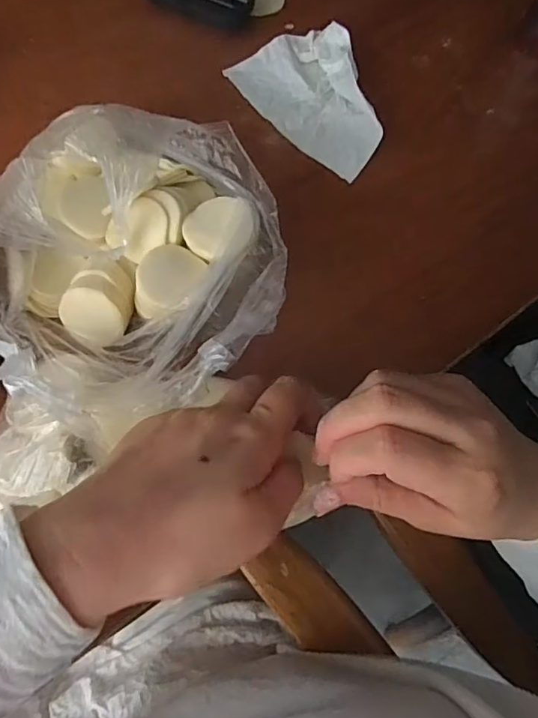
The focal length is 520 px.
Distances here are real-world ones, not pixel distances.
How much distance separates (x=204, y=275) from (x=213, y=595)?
364 millimetres

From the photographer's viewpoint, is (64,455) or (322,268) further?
(322,268)

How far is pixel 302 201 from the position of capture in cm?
43.1

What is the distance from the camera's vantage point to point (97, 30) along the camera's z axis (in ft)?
1.557

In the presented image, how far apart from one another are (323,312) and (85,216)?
7.68 inches

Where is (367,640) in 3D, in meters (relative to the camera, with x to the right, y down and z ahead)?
(0.086, 0.240, 0.471)

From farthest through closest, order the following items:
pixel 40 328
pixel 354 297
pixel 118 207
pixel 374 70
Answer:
pixel 374 70 > pixel 354 297 > pixel 40 328 > pixel 118 207

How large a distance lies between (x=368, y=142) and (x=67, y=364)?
0.999 ft

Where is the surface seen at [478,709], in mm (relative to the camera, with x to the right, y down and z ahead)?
(114, 188, 296)

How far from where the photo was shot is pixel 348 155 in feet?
1.431

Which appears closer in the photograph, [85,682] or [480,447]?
[480,447]

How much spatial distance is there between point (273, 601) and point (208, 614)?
3.72 inches

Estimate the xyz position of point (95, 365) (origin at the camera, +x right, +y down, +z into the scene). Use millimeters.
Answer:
(-107, 2, 328)

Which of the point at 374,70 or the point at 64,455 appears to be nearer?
the point at 64,455

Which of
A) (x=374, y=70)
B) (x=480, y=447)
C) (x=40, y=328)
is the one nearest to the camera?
(x=480, y=447)

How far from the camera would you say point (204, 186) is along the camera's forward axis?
38.6 cm

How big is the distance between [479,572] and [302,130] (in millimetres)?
424

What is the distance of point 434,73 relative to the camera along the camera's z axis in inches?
18.80

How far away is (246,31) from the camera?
1.593ft

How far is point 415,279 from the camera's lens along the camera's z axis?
0.413 m

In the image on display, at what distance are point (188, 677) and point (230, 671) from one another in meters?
0.052

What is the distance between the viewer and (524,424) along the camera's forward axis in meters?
0.760

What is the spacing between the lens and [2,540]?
202 millimetres
